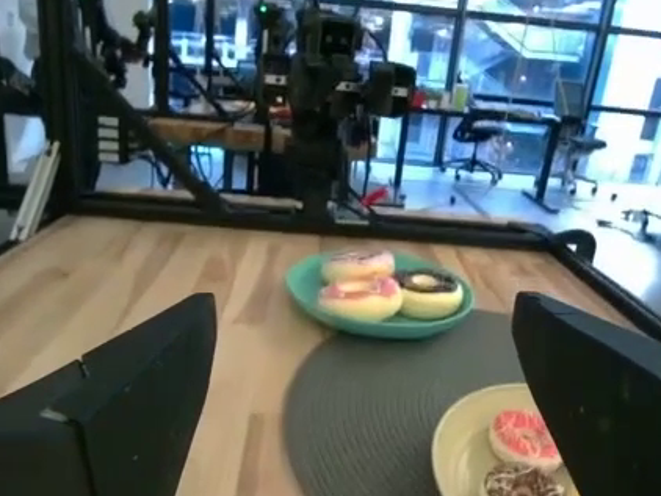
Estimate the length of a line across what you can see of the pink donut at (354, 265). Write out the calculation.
True size ~ 8.1 cm
Edges: (321, 268), (394, 260)
Size in the image = sqrt((394 - 321)**2 + (268 - 260)**2) = 73 px
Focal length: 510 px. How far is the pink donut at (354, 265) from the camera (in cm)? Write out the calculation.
Distance = focal length * true size / size in the image = 510 * 8.1 / 73 = 56.6 cm
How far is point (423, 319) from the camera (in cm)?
52.0
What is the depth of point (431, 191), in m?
4.172
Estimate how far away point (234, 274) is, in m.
0.600
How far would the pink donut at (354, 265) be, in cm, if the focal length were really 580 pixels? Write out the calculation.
Distance = focal length * true size / size in the image = 580 * 8.1 / 73 = 64.4 cm
